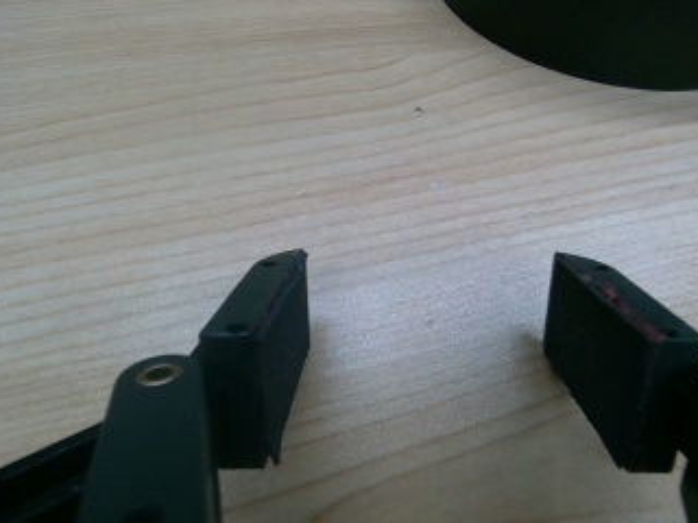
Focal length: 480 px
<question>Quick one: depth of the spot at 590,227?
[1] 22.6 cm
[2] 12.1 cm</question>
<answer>2</answer>
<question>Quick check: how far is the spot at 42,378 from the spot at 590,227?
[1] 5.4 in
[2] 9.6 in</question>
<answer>1</answer>
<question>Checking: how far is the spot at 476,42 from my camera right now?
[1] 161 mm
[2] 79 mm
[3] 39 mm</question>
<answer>1</answer>
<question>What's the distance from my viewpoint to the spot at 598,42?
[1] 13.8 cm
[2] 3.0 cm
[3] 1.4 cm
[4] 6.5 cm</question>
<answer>1</answer>
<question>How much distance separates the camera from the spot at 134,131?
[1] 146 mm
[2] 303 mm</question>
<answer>1</answer>
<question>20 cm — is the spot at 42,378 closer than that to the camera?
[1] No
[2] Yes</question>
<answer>2</answer>
